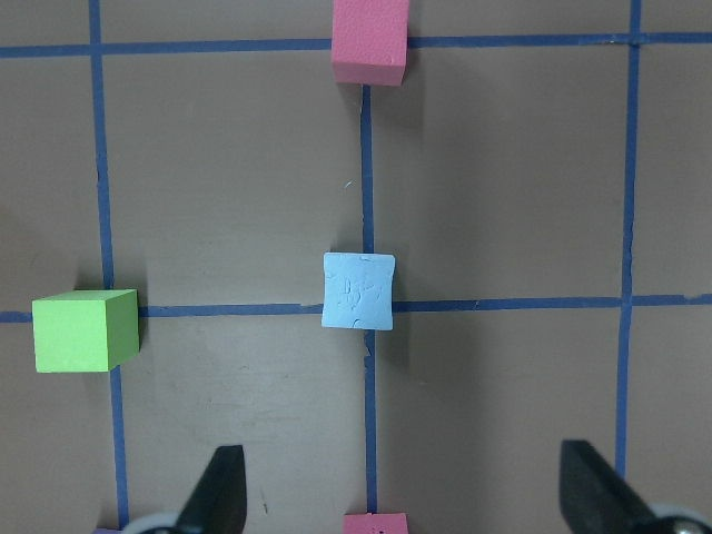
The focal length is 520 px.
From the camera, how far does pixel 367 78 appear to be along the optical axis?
0.446 metres

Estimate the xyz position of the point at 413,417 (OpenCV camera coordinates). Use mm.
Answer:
(52, 142, 493)

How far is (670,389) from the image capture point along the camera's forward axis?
0.491m

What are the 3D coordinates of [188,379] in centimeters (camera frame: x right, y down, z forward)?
(-16.1, 10.5, 48.9)

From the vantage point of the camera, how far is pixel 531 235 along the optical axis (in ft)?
1.570

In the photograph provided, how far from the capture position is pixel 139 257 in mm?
479

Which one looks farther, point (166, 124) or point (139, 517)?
point (139, 517)

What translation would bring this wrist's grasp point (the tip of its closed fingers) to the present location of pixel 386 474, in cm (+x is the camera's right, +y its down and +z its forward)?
(1.4, 14.1, 33.7)

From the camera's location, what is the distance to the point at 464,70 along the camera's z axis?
1.528 feet

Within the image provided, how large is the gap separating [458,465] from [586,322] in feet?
0.601

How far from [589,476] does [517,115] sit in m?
0.402

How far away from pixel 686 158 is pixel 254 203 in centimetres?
40.0

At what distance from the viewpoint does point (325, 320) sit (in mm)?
424

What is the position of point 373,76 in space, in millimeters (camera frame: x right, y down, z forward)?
(12, -164, 439)

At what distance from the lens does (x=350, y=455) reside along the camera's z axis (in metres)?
0.496

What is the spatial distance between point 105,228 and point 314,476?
1.003 ft

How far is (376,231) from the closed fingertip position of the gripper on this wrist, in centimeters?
33.1

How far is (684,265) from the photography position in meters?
0.481

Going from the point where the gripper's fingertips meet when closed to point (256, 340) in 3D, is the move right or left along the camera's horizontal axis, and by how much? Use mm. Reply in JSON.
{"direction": "left", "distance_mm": 109}

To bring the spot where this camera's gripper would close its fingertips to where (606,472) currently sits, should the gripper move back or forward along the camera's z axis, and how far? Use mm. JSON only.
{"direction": "back", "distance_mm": 36}

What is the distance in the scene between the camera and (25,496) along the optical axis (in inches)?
19.60

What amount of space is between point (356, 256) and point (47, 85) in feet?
1.062

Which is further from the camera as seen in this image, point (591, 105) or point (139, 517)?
point (139, 517)

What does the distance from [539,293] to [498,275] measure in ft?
0.136
